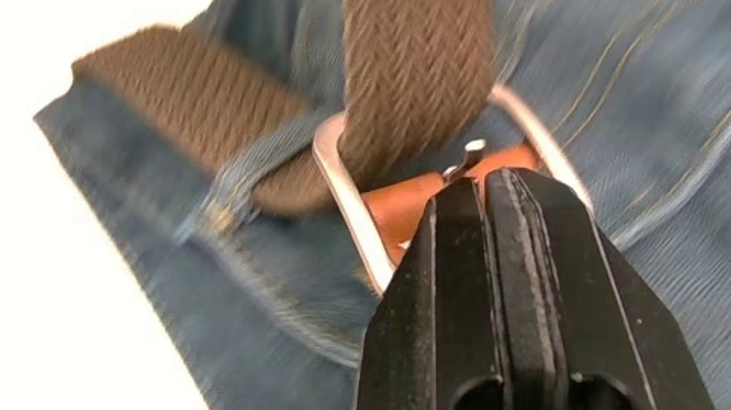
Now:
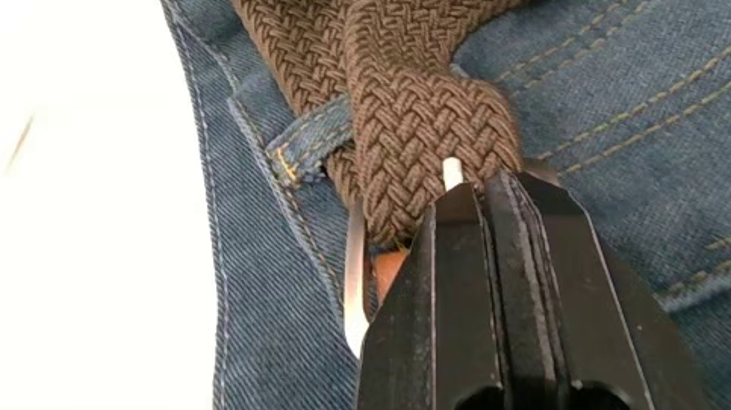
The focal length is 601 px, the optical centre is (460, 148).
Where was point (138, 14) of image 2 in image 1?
[32, 168]
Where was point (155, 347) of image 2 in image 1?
out of view
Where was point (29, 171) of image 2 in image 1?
out of view
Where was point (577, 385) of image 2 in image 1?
on the gripper
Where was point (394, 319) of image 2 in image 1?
on the gripper
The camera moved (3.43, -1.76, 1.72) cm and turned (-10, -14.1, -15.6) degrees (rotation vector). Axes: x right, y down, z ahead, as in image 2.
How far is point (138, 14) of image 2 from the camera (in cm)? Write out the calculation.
In image 1: (32, 168)
Lens distortion: small
Corrected for the turn = (32, 168) rotated by (10, 14.1, 15.6) degrees = (239, -18)
Parallax in x = 239 - 138 = 101 px
Pixels from centre = 239 - 460 = -221 px
Depth = (focal length * move right - pixels from centre * move ahead) / parallax = (601 * 3.43 - (-221) * 1.72) / 101 = (2061.43 - (-380.12)) / 101 = 2441.55 / 101 = 24.2 cm
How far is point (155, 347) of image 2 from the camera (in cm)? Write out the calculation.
In image 1: out of view, so can't triangulate
Depth by eye: about 15.1 cm
